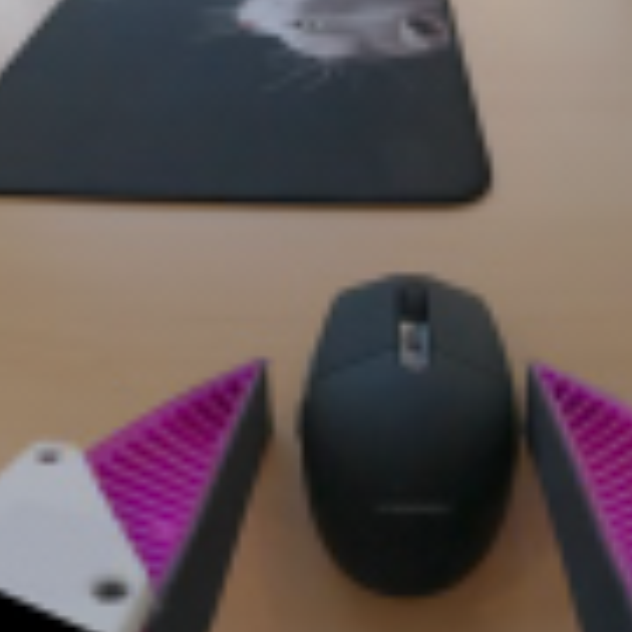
Could you estimate how far the spot at (495,502) is from the camera, in millimeters? Answer in JSON.
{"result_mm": 163}

Distance of the spot at (614,17) from the lens, in millimeters? Answer in JSON.
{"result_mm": 362}

Camera-to-spot at (298,572) range, in millimeters? Answer in JSON.
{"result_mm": 178}

